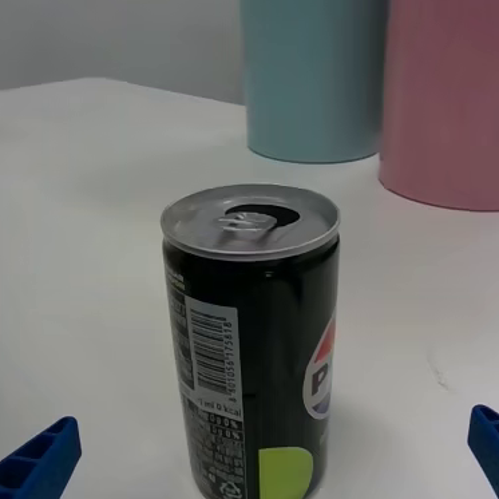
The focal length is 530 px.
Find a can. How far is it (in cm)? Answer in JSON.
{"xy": [250, 347], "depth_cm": 14.6}
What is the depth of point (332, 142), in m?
0.521
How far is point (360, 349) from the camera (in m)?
0.266
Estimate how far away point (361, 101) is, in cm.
51.1
